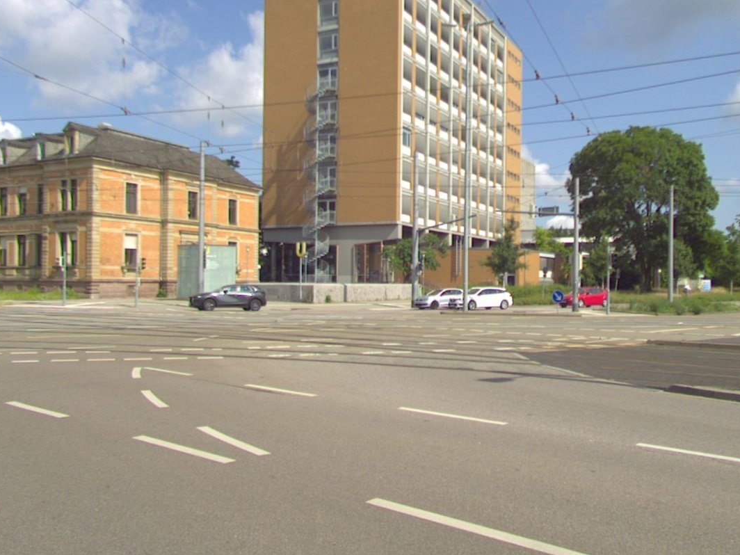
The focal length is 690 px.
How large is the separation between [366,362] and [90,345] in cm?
775

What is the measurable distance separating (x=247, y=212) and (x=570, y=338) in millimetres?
54407

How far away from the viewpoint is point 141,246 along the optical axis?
5913 cm

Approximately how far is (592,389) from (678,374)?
2.89 m

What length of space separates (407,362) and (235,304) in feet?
89.5

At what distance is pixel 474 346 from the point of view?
1762cm

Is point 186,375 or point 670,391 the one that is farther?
point 186,375

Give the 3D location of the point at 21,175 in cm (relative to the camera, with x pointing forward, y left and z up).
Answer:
(6056, 2964, 842)

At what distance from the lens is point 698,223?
74.7 m

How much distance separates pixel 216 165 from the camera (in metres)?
70.4

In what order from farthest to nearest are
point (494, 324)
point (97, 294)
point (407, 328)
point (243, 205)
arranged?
point (243, 205), point (97, 294), point (494, 324), point (407, 328)

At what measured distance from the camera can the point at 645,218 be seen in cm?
7714

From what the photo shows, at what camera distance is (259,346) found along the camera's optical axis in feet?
57.3

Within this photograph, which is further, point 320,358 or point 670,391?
point 320,358

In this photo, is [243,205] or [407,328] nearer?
[407,328]

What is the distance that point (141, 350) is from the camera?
16.2 m

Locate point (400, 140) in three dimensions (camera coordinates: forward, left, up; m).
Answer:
(73.87, -3.40, 14.27)

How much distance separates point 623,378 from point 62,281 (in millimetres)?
41857

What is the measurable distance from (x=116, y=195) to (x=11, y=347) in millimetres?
42402

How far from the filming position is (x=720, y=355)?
51.4 feet

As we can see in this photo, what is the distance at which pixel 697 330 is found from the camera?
2390 centimetres

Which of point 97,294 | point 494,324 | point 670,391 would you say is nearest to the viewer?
point 670,391

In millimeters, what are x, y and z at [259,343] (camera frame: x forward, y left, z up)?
(18540, 2907, -1682)
